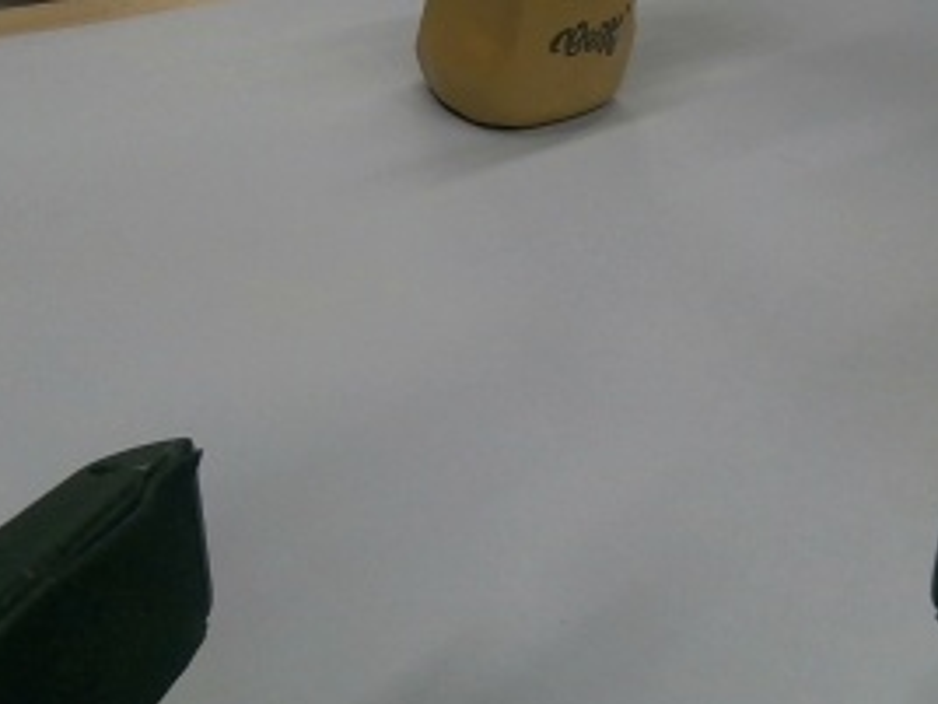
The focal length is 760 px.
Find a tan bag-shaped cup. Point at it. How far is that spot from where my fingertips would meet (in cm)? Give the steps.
Where the fingertips would meet: at (555, 471), depth ≈ 11.4 cm
Tan bag-shaped cup: at (530, 61), depth ≈ 27.0 cm
Ahead = object depth - fingertip depth = 27.0 - 11.4 = 15.6 cm
Right of the fingertips ≈ 0.4 cm
Down from the fingertips ≈ -13.6 cm
Distance = √(ahead² + right² + down²) = √(15.6² + 0.4² + (-13.6)²) = 20.7 cm
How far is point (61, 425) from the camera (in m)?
0.176
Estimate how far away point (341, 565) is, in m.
0.156
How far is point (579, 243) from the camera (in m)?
0.243
